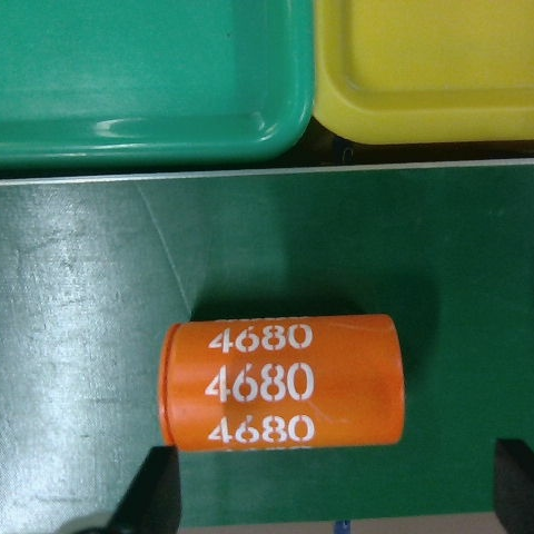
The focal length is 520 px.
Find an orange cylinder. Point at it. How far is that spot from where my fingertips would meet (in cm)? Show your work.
Where the fingertips would meet: pixel (332, 453), depth ≈ 16.0 cm
Orange cylinder: pixel (296, 383), depth ≈ 17.1 cm
Ahead = object depth − fingertip depth = 17.1 − 16.0 = 1.1 cm
Right of the fingertips ≈ -1.1 cm
Down from the fingertips ≈ -1.9 cm
Total distance = √(ahead² + right² + down²) = √(1.1² + (-1.1)² + (-1.9)²) = 2.5 cm
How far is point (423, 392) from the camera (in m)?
0.214
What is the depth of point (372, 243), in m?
0.199
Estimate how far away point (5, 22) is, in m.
0.235
